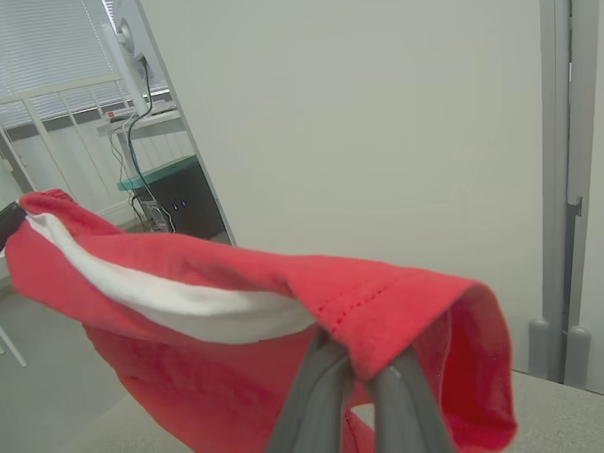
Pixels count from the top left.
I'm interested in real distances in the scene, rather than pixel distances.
The estimated distance from pixel column 202, row 9 to pixel column 243, row 194 is 47 cm.
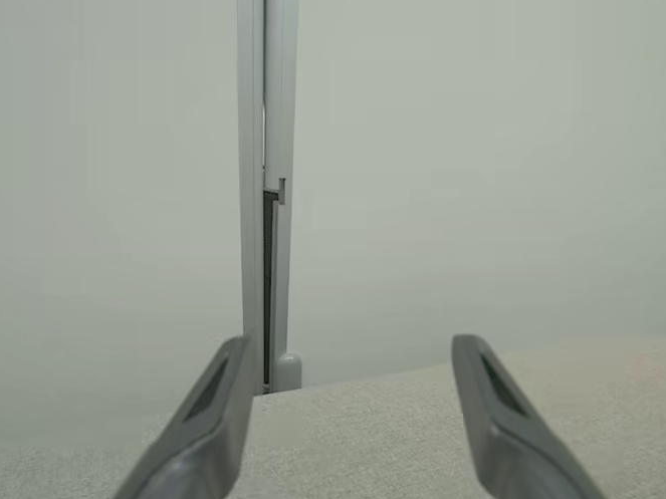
The estimated distance from pixel column 129, row 8 to pixel column 389, row 388 is 48 cm.
